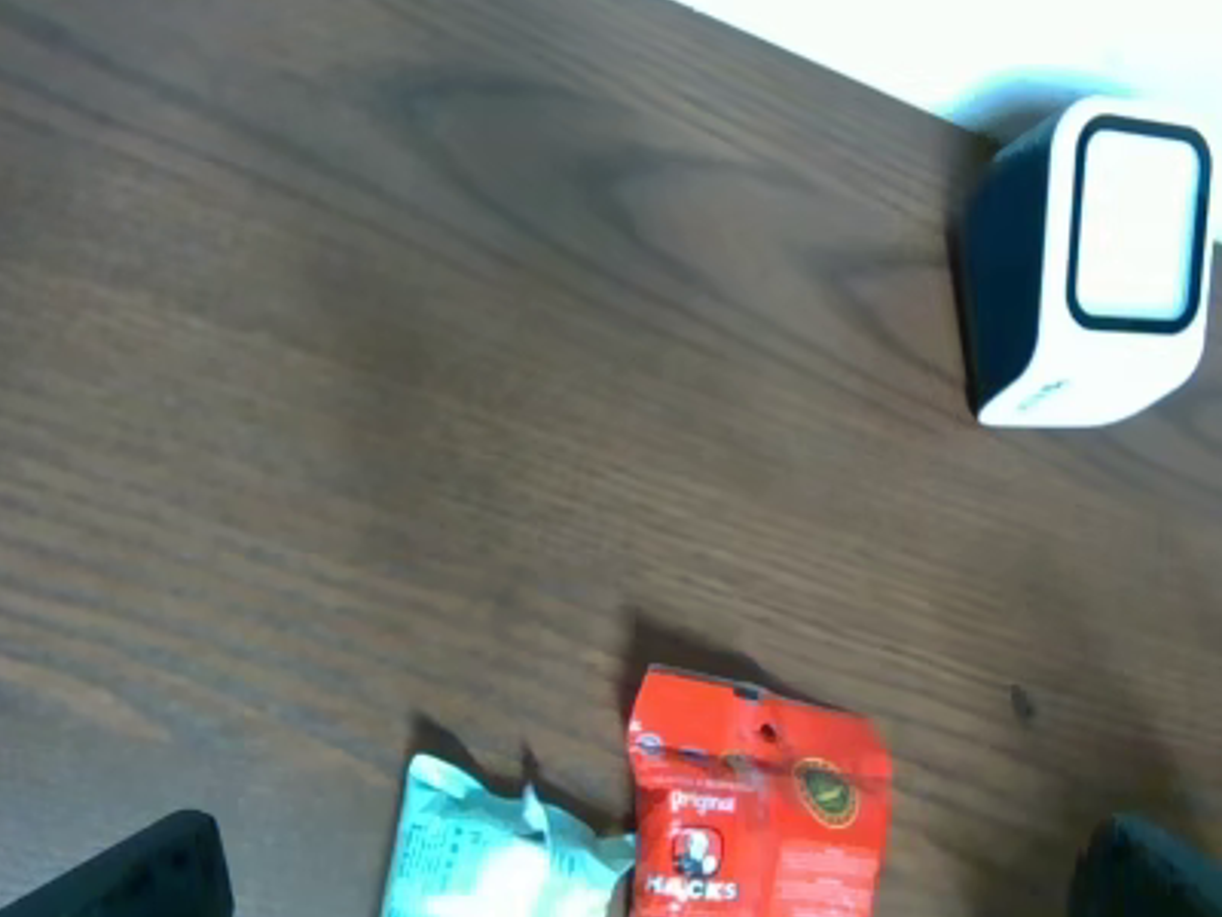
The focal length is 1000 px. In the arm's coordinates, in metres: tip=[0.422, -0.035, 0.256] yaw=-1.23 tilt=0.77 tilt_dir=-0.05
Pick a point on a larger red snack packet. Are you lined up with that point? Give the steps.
Larger red snack packet: at (762, 765)
Spot straight below the gripper: (363, 791)
Gap right in the picture ~ 0.134 m
Gap up in the picture ~ 0.011 m
Picture right, in the arm's axes = (cos(yaw), sin(yaw)) = (cos(-1.23), sin(-1.23)) = (0.334, -0.942)
Picture up, in the arm's axes = (-sin(yaw), cos(yaw)) = (0.942, 0.334)
Move = gap right * picture right + gap up * picture up = 0.134 * (0.334, -0.942) + 0.011 * (0.942, 0.334) = (0.055, -0.123) m
Target = tip + move = (0.422, -0.035) + (0.055, -0.123) = (0.477, -0.158) m
Length of the move = sqrt(0.055**2 + (-0.123)**2) = 0.135 m
Lined up (within 0.02 m)? 0.135 >= 0.02, so no
